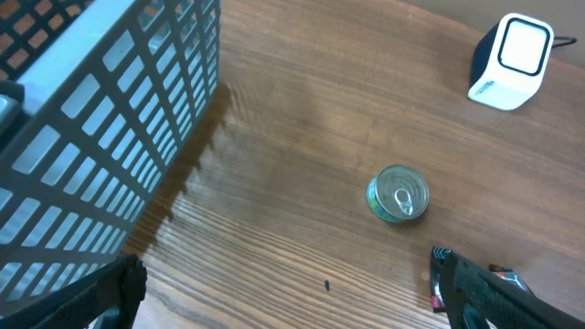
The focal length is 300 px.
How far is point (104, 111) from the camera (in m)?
0.188
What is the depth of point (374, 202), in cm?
39.8
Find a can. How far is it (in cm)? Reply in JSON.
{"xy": [398, 196], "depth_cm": 39.0}
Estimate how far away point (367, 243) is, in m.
0.394
